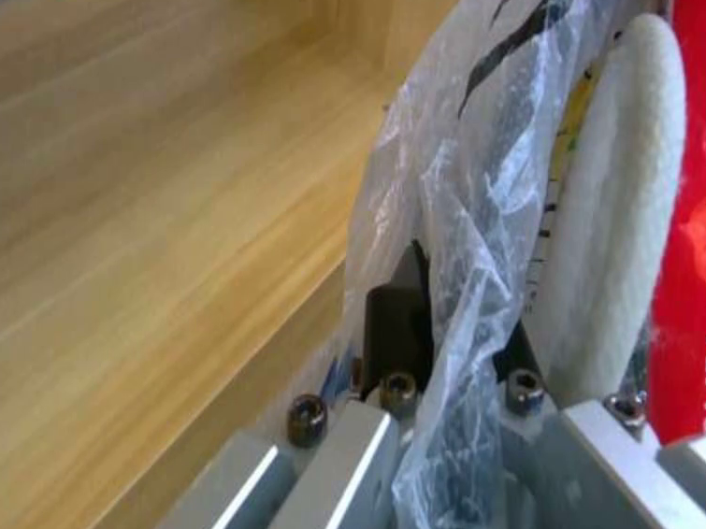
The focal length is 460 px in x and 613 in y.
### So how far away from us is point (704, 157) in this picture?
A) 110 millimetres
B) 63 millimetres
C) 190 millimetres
A)

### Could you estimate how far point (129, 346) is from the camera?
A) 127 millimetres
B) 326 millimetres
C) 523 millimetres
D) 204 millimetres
B)

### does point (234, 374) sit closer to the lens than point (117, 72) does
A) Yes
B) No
A)

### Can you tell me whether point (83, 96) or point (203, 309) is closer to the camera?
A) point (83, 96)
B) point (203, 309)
B)

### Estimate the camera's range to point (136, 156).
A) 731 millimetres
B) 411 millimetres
B)

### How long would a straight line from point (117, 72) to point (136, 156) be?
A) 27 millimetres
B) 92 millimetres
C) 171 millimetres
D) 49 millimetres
B)

